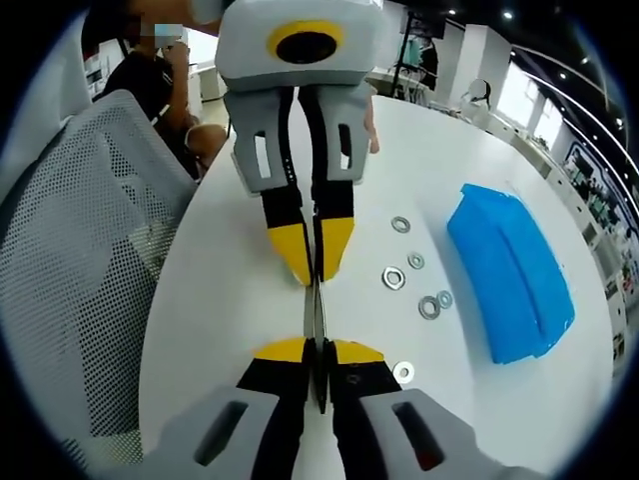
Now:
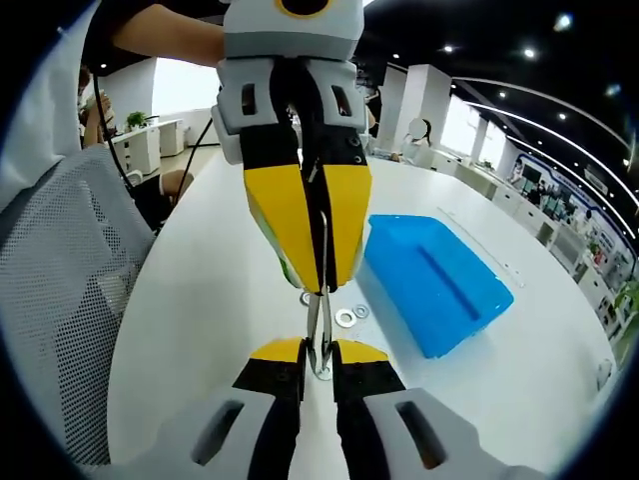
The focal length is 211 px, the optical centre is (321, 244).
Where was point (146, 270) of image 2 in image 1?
[183, 231]
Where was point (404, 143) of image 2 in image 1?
[463, 101]
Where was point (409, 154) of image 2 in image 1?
[468, 113]
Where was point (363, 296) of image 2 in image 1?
[448, 281]
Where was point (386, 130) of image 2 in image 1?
[444, 84]
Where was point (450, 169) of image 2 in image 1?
[506, 137]
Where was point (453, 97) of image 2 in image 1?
[512, 64]
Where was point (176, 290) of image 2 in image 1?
[222, 259]
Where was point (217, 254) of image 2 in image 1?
hidden
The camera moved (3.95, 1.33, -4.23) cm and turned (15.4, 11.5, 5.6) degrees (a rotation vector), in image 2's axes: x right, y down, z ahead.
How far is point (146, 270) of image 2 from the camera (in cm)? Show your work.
In image 1: (183, 231)
Lens distortion: too large to triangulate
Depth by eye ≈ 17.4 cm
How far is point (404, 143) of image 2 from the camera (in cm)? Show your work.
In image 1: (463, 101)
Lens distortion: too large to triangulate
Depth by eye ≈ 205.2 cm
